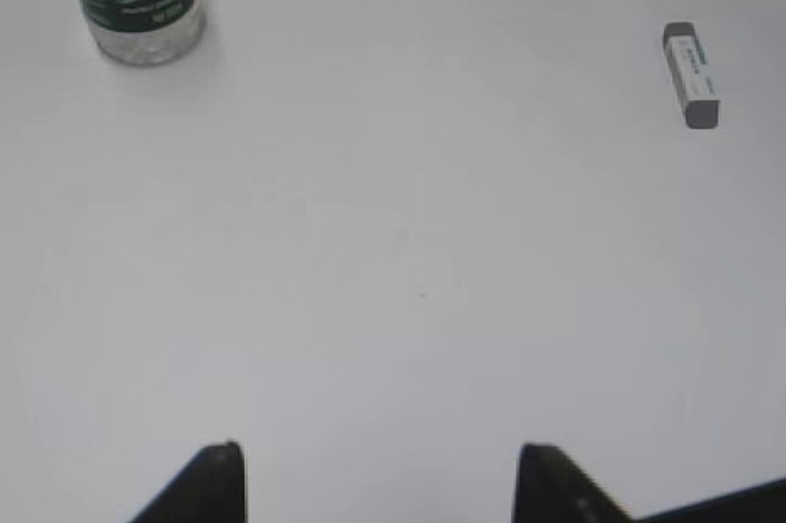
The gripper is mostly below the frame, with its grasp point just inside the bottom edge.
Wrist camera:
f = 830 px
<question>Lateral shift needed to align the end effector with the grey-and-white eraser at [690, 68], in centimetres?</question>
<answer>16.6 cm right</answer>
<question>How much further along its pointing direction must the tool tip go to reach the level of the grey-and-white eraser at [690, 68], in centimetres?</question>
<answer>34.7 cm</answer>
